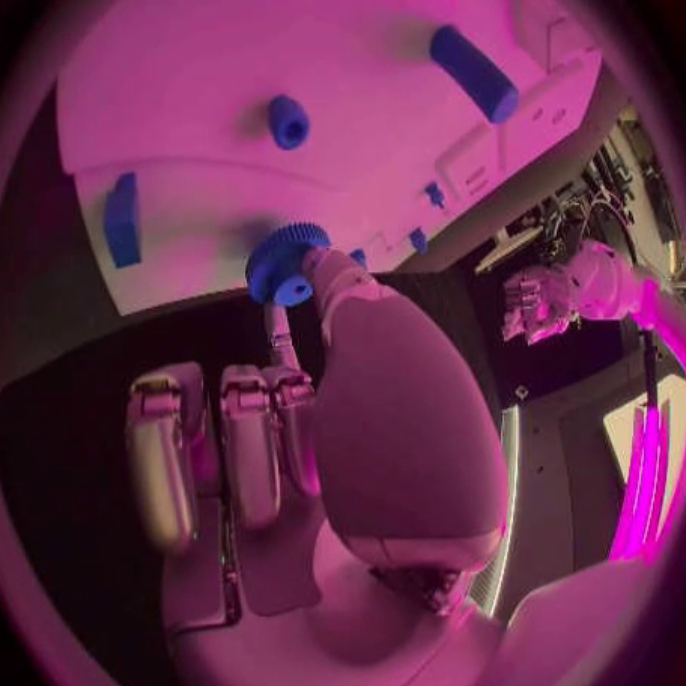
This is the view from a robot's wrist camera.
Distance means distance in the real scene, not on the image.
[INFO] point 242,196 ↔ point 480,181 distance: 9.6 in.
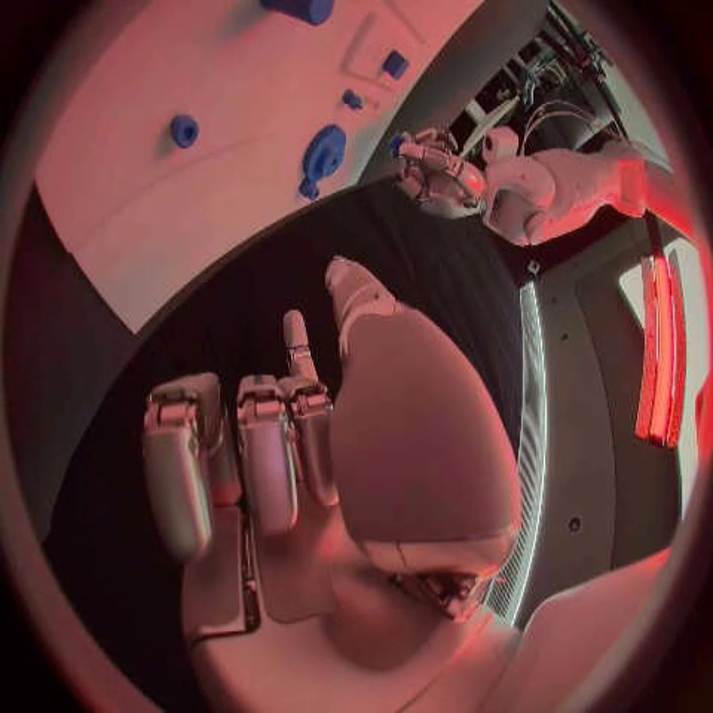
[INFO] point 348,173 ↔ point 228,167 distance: 9.0 in.
